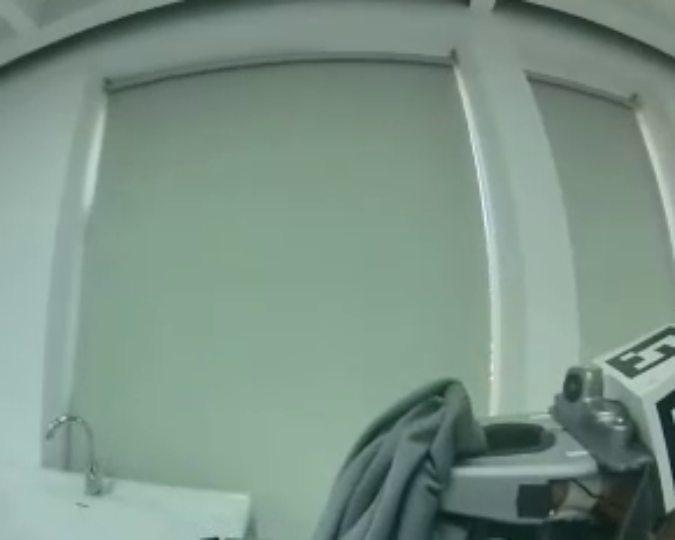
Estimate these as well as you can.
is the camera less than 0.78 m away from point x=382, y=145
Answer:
No
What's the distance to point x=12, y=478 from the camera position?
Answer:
0.72 m
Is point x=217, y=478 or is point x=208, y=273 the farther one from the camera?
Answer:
Point x=208, y=273
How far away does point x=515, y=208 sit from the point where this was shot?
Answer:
1.30 m
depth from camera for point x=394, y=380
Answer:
1.22 m
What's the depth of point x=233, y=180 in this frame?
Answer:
1.40 m
